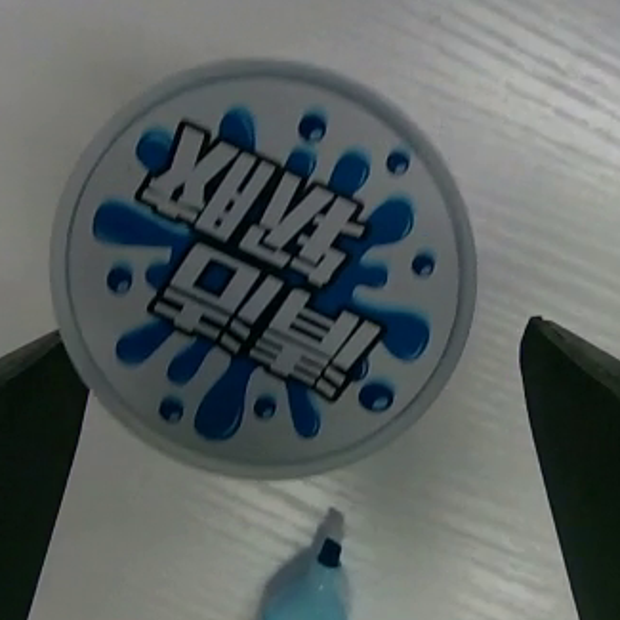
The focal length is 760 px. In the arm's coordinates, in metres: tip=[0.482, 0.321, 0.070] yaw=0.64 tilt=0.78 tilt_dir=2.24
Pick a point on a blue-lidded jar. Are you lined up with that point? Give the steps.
Blue-lidded jar: at (266, 266)
Going straight down, the gripper lands at: (303, 339)
Error right in the image ≈ -0.002 m
Error up in the image ≈ 0.019 m
Image right, in the arm's axes = (cos(yaw), sin(yaw)) = (cos(0.64), sin(0.64)) = (0.802, 0.597)
Image up, in the arm's axes = (-sin(yaw), cos(yaw)) = (-0.597, 0.802)
Move = error right * image right + error up * image up = -0.002 * (0.802, 0.597) + 0.019 * (-0.597, 0.802) = (-0.013, 0.014) m
Goal = tip + move = (0.482, 0.321) + (-0.013, 0.014) = (0.469, 0.335) m
Length of the move = sqrt((-0.013)^2 + 0.014^2) = 0.019 m
Lined up (within 0.02 m)? 0.019 < 0.02, so yes
